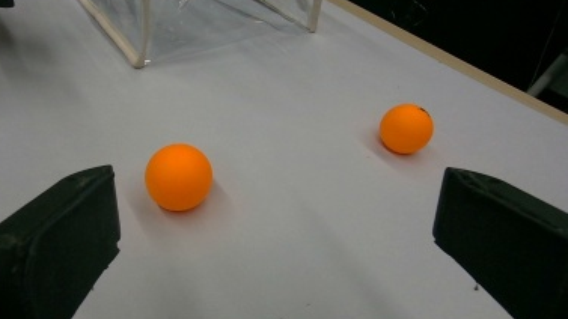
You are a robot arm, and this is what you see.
Prompt: What does the orange ball at (178, 175) measure across (inches)?
Response: 1.5 inches

Prompt: What is the distance between the camera and the orange ball at (178, 175) (inches)?
Response: 7.1 inches

